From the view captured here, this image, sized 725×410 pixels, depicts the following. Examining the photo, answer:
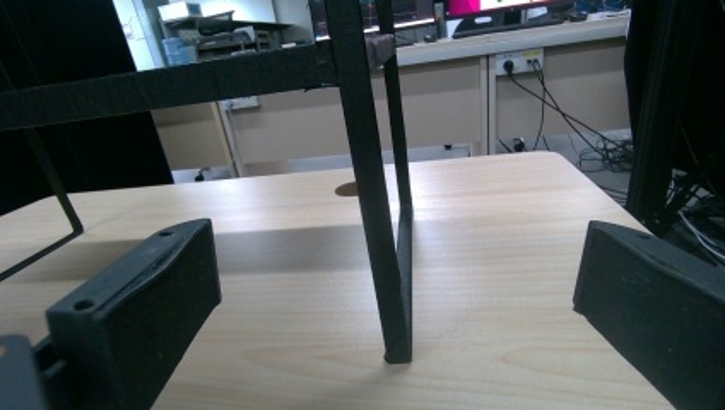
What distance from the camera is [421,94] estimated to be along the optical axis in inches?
62.43

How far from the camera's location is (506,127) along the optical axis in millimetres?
1590

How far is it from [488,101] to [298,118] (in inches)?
32.90

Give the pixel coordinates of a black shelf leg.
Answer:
(385,248)

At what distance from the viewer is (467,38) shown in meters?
1.528

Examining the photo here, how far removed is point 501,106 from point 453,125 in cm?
20.8

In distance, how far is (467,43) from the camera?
4.833 feet

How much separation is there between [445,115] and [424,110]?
91 millimetres

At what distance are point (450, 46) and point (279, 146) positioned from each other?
87.7cm

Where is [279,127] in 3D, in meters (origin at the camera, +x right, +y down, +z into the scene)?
(-0.387, -0.365, 1.741)

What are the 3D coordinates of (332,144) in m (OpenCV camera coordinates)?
(-0.138, -0.284, 1.737)

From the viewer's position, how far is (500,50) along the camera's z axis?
144.7cm

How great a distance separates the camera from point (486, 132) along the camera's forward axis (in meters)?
1.604

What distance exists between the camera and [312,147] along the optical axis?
1758 mm

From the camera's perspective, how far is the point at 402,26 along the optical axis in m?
1.809
